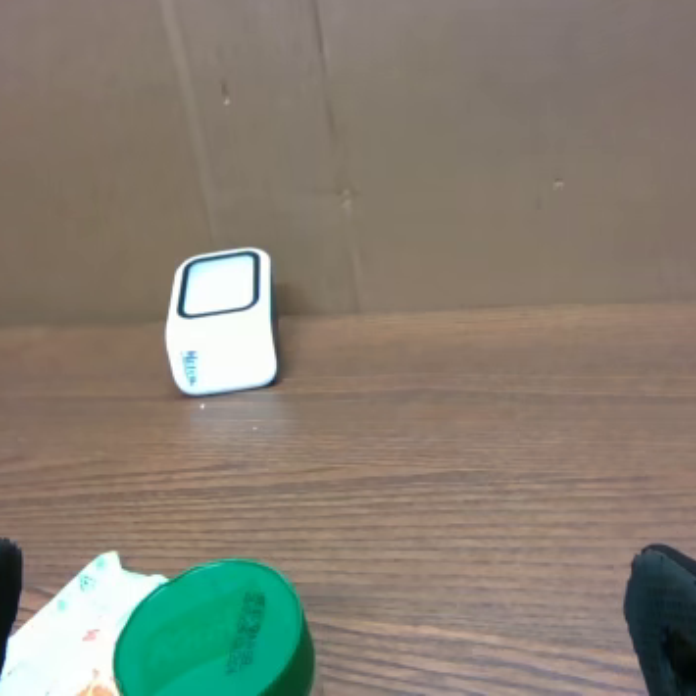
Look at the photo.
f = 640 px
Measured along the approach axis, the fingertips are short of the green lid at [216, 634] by 8.1 centimeters.
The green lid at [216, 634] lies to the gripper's left.
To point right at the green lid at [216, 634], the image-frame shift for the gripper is down.
